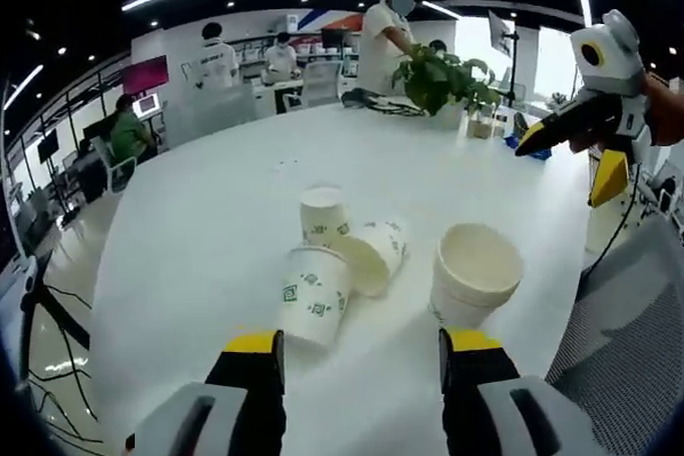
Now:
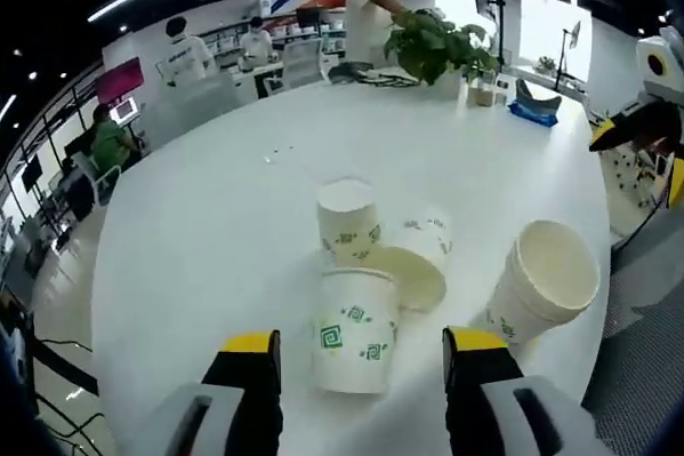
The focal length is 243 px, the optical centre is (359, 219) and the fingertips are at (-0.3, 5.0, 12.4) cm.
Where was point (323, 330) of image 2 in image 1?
[285, 289]
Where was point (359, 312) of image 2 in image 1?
[314, 278]
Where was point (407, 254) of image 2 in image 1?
[360, 244]
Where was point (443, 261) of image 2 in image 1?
[392, 256]
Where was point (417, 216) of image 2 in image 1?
[378, 219]
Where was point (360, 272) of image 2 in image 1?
[319, 250]
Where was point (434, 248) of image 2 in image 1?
[386, 244]
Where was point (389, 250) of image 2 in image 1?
[346, 239]
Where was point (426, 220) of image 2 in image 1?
[384, 222]
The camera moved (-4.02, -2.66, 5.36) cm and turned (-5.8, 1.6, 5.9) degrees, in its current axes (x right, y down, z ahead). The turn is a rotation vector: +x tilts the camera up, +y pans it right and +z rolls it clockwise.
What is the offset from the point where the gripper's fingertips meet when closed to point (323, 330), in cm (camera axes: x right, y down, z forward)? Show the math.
In image 1: (285, 289)
Lens distortion: small
Without the rotation = (285, 289) rotated by (5.8, -1.6, -5.9) degrees = (286, 271)
Parallax in y = 271 − 330 = -59 px
Pixels from centre = 271 − 219 = 52 px
Depth = (focal length × move down − pixels from centre × move ahead) ÷ parallax = (243 × (-2.66) − 52 × 5.36) ÷ (-59) = (-646.38 − 278.72) ÷ (-59) = -925.1 ÷ (-59) = 15.7 cm
Right of the camera ≈ -2.5 cm
Down from the camera ≈ 7.8 cm
From the fingertips = (right, down, depth) − fingertips = (-2.5, 7.8, 15.7) − (-0.3, 5.0, 12.4) = (-2.2, 2.8, 3.3) cm
Between the fingers? no
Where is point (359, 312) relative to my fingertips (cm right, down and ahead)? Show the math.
In image 1: (314, 278)
Lens distortion: small
Without the rotation = (314, 278) rotated by (5.8, -1.6, -5.9) degrees = (313, 257)
Parallax in y = 257 − 312 = -55 px
Pixels from centre = 257 − 219 = 38 px
Depth = (focal length × move down − pixels from centre × move ahead) ÷ parallax = (243 × (-2.66) − 38 × 5.36) ÷ (-55) = (-646.38 − 203.68) ÷ (-55) = -850.06 ÷ (-55) = 15.5 cm
Right of the camera ≈ 0.0 cm
Down from the camera ≈ 6.2 cm
From the fingertips = (right, down, depth) − fingertips = (0.0, 6.2, 15.5) − (-0.3, 5.0, 12.4) = (0.3, 1.2, 3.1) cm
Between the fingers? no
